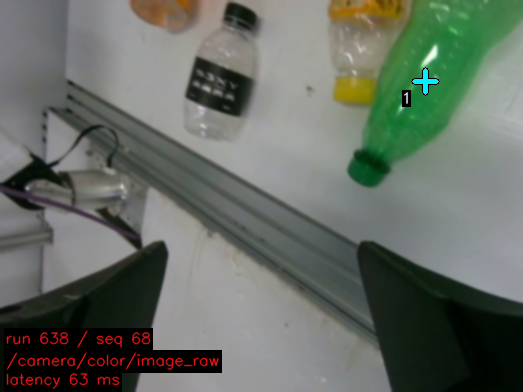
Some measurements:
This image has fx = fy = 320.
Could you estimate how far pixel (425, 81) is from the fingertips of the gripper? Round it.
15 centimeters
